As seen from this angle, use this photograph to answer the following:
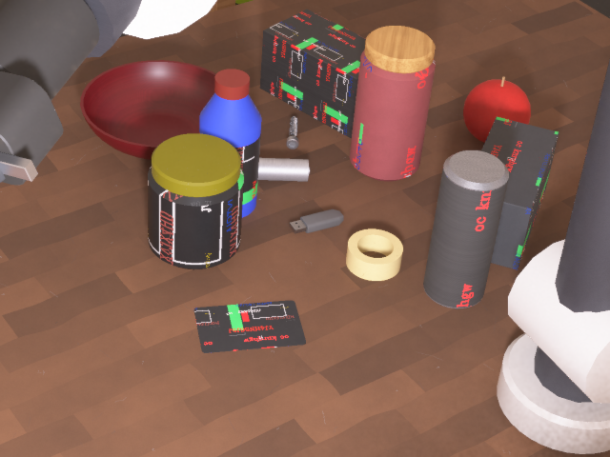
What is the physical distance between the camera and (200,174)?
1066 mm

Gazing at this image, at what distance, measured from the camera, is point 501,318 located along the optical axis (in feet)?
3.594

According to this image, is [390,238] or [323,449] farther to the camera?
[390,238]

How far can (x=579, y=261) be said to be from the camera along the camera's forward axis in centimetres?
90.5

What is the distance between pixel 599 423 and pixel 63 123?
0.608m

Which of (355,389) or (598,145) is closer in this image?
(598,145)

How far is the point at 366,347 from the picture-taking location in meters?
1.055

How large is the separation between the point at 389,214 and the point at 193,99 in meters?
0.245

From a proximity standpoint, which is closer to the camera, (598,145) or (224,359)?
(598,145)

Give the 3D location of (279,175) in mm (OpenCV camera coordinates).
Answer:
(-24, -50, 1214)

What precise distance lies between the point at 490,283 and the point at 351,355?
0.160 meters

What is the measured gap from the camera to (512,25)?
4.903ft

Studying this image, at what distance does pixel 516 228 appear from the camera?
3.677 feet

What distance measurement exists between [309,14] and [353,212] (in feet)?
0.833

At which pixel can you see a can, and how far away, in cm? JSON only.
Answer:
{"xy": [465, 228], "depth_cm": 104.2}

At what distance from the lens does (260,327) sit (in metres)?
1.063

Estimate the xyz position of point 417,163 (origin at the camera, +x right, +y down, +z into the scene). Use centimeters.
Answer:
(10.8, -6.3, 123.8)

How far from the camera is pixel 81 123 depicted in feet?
4.188
